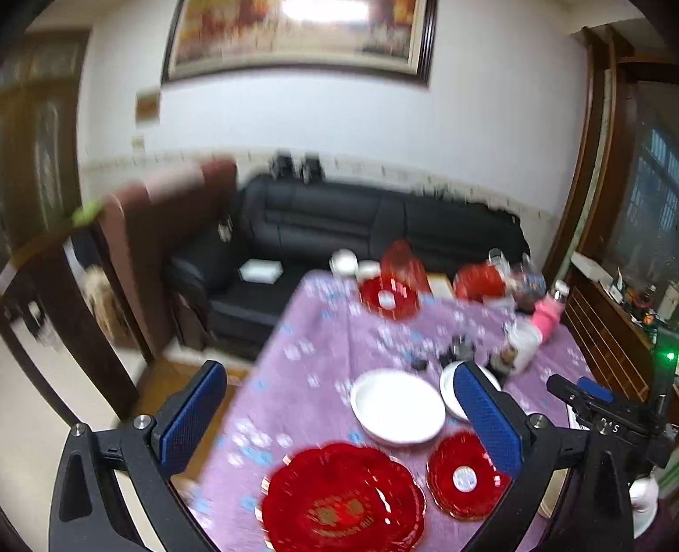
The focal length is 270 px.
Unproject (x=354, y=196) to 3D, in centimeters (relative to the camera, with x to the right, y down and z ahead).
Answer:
(8.4, -44.1, 146.2)

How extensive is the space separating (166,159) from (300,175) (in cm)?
117.6

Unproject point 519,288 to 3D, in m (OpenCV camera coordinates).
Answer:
(0.920, 0.058, 1.160)

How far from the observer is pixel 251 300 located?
1.186 meters

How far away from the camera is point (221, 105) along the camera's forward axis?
4.739 feet

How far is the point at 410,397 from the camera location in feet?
1.338

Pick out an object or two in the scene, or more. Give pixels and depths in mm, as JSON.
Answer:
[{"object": "large red scalloped plate", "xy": [342, 506], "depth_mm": 258}]

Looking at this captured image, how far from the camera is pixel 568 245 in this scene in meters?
1.308

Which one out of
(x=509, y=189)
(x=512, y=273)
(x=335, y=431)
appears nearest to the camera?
(x=335, y=431)

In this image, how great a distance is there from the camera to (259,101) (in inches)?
56.07

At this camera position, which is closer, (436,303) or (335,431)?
(335,431)

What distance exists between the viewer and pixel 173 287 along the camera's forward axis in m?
1.145

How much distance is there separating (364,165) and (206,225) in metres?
1.019

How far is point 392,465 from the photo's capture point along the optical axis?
290 mm

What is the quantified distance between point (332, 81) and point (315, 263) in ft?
3.692

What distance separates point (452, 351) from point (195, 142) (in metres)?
2.016

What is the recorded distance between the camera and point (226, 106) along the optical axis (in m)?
1.447

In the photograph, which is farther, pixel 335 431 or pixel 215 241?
pixel 215 241
